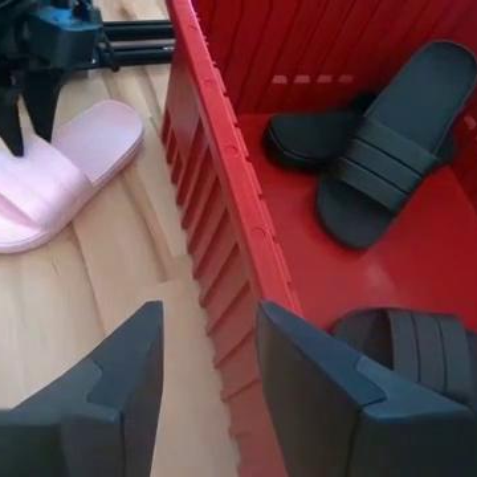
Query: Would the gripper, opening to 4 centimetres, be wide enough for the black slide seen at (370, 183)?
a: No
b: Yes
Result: a
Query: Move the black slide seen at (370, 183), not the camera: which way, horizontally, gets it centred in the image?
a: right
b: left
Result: b
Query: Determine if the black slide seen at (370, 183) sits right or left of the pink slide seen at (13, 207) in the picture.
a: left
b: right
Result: b
